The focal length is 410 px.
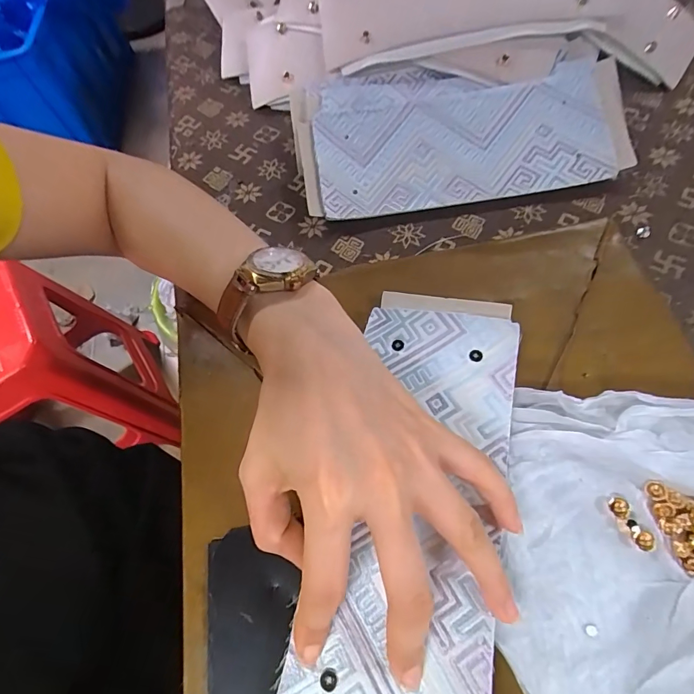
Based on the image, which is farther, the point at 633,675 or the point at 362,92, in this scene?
the point at 362,92

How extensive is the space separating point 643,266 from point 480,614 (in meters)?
0.25

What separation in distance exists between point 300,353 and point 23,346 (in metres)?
0.66

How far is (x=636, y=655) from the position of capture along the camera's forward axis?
18.8 cm

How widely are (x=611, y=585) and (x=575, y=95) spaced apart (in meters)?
0.35

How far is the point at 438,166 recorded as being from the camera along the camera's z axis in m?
0.33

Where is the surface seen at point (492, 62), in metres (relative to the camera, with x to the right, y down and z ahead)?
(0.123, -0.240, 0.350)

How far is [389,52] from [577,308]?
0.26 metres

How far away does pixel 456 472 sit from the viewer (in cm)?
19.7

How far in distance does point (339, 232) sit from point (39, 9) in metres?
1.46

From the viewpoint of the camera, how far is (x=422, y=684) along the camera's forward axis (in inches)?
7.25

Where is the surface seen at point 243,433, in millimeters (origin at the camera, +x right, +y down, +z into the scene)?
(-63, 53, 253)

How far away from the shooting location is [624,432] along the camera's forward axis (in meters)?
0.21

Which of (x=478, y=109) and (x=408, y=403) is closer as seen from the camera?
(x=408, y=403)

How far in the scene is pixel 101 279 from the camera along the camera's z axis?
1.33 meters

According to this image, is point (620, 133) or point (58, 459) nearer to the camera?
point (620, 133)

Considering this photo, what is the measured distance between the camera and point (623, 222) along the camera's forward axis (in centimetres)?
30.7

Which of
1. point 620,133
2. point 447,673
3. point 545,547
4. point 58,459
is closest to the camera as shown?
point 447,673

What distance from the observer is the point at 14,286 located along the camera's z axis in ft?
2.33

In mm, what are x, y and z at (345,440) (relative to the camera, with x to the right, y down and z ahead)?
(-1, 39, 175)

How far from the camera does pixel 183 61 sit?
1.355ft

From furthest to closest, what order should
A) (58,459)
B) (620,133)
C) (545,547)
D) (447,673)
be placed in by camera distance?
(58,459) > (620,133) > (545,547) > (447,673)

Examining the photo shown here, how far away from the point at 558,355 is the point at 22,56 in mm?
1628
